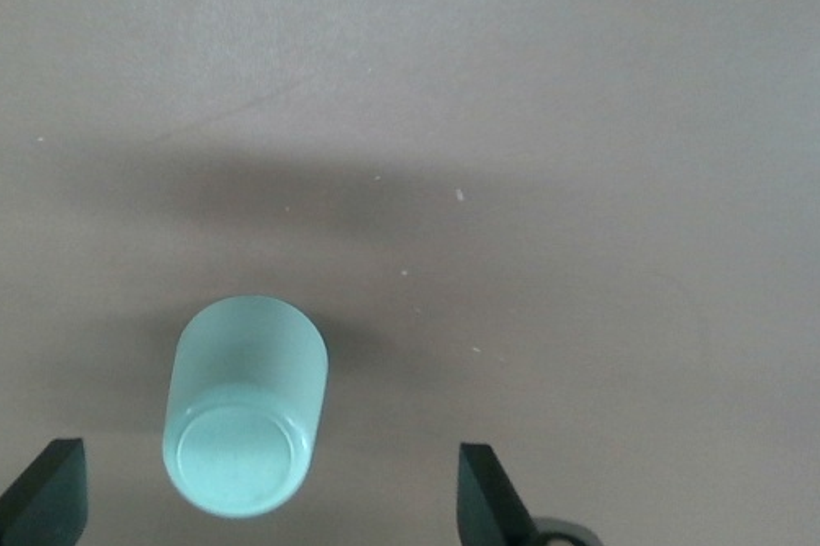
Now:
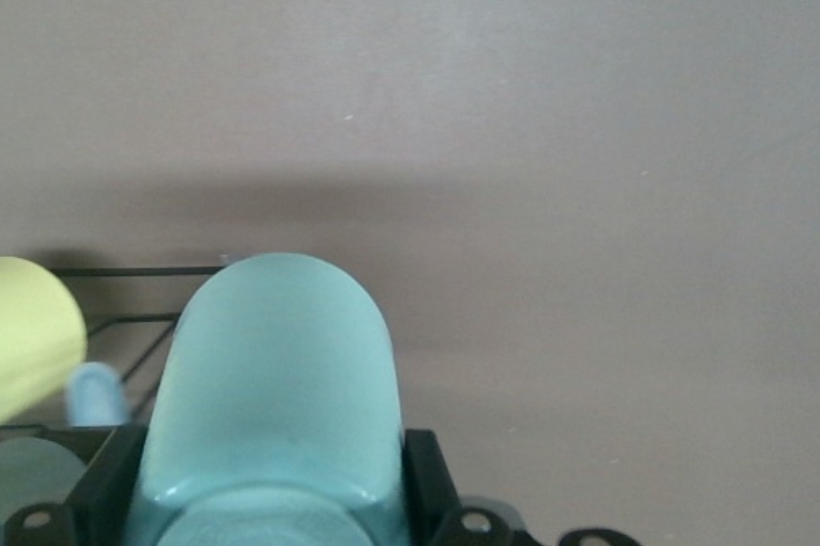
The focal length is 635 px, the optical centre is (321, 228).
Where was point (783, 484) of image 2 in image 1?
[219, 534]
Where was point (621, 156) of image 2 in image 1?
[4, 118]
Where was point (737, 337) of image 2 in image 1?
[158, 358]
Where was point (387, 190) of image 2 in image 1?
out of view
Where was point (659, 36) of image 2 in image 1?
out of view
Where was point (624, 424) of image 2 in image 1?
[29, 448]
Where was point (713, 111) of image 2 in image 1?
[115, 77]
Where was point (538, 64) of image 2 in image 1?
out of view
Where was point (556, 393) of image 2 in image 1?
out of view
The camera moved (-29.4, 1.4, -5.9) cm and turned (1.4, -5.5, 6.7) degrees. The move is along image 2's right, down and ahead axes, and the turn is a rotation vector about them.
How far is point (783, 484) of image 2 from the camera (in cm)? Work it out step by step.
Match in image 1: (219, 534)
Lens distortion: small
Corrected for the turn = (219, 534) rotated by (-1.4, 5.5, -6.7) degrees = (317, 557)
Disparity in x = 317 - 783 = -466 px
Pixels from centre = 317 - 321 = -4 px
Depth = (focal length · move right - pixels from centre · move ahead) / disparity = (635 · (-29.4) - (-4) · (-5.9)) / (-466) = (-18669 - 23.6) / (-466) = -18692.6 / (-466) = 40.1 cm
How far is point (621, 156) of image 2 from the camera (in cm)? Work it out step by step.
Match in image 1: (4, 118)
Lens distortion: small
Corrected for the turn = (4, 118) rotated by (-1.4, 5.5, -6.7) degrees = (69, 171)
Disparity in x = 69 - 621 = -552 px
Pixels from centre = 69 - 321 = -252 px
Depth = (focal length · move right - pixels from centre · move ahead) / disparity = (635 · (-29.4) - (-252) · (-5.9)) / (-552) = (-18669 - 1486.8) / (-552) = -20155.8 / (-552) = 36.5 cm
